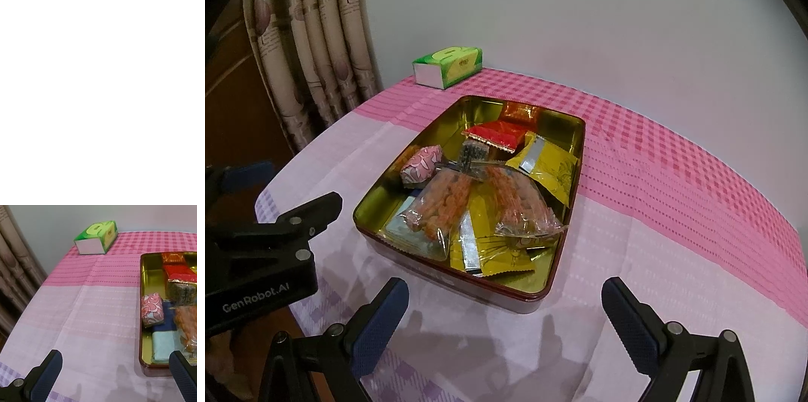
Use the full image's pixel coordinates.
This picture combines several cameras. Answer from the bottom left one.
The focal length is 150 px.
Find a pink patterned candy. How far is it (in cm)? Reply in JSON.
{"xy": [152, 310], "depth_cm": 21.0}
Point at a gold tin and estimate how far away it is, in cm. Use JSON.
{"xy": [148, 272], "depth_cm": 31.9}
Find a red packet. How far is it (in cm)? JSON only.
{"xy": [181, 272], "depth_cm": 24.3}
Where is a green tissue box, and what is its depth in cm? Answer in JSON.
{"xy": [96, 237], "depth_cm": 38.1}
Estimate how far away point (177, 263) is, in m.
0.30
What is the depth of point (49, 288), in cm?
37.1
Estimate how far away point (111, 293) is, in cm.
30.8
